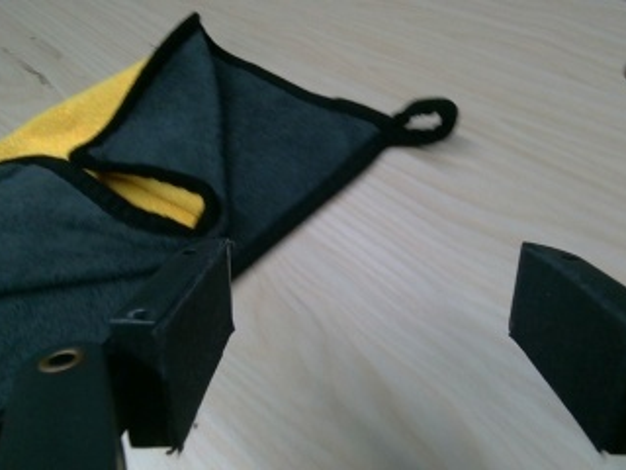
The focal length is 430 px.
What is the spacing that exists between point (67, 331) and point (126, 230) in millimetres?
52

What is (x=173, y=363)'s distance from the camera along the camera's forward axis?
0.070 meters

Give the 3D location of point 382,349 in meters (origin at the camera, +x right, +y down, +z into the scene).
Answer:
(0.028, 0.047, 0.173)

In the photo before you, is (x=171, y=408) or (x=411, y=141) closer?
(x=171, y=408)

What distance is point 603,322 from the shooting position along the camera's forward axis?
71 mm

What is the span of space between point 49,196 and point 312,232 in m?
0.146

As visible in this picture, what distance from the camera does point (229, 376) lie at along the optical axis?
174 mm

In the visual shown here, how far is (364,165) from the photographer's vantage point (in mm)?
237

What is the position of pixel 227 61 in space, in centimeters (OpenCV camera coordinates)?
(-6.2, -12.6, 31.2)

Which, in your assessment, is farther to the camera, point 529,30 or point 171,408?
point 529,30

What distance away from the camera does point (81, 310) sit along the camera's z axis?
19.8cm

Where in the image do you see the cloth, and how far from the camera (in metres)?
(239, 126), 0.266 metres

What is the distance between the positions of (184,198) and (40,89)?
0.196 m

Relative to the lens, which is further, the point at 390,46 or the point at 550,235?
the point at 390,46

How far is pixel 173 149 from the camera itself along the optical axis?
255mm

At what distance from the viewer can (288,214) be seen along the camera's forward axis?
0.220 m

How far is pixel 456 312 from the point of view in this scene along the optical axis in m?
0.178

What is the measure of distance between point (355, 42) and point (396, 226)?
178mm
